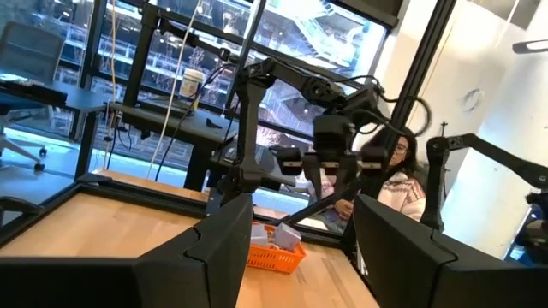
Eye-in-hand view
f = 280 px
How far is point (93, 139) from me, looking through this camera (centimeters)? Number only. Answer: 207
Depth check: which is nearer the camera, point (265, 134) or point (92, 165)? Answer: point (92, 165)
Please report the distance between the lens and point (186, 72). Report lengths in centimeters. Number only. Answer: 149
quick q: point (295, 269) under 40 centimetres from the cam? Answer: No.
